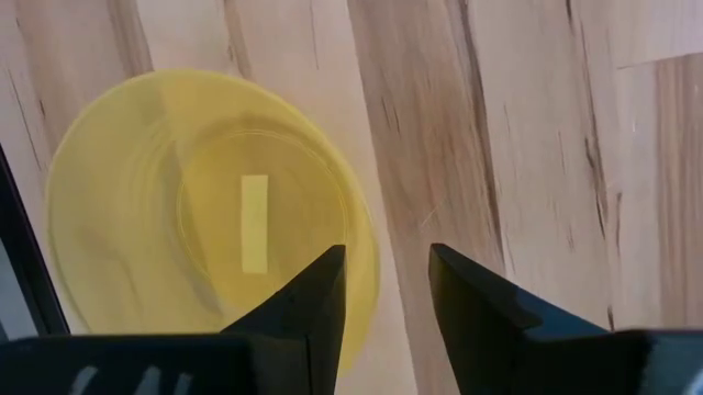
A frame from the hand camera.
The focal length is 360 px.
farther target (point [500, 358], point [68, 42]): point [68, 42]
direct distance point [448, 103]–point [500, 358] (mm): 97
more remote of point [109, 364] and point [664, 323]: point [664, 323]
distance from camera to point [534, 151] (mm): 133
